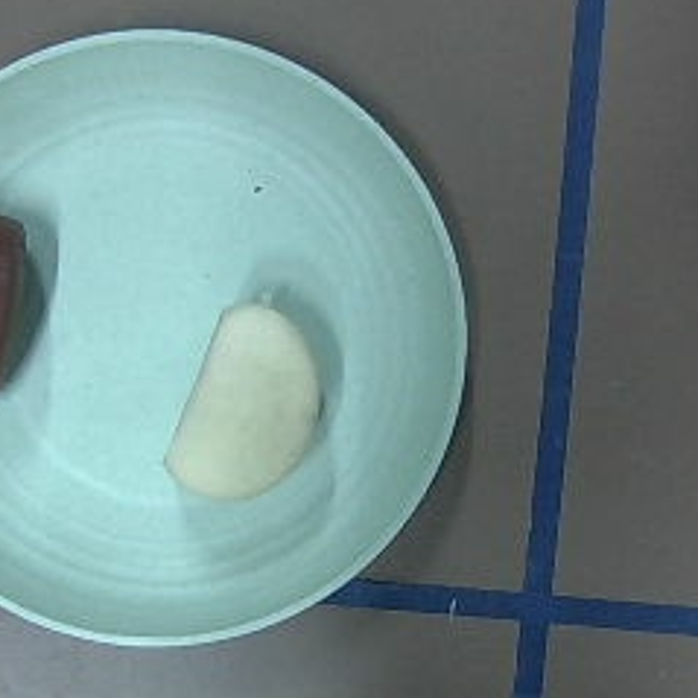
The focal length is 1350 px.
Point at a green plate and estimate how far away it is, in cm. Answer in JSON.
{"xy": [185, 176], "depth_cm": 46.0}
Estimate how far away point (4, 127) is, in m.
0.448
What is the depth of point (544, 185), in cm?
46.7
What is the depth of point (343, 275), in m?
0.462
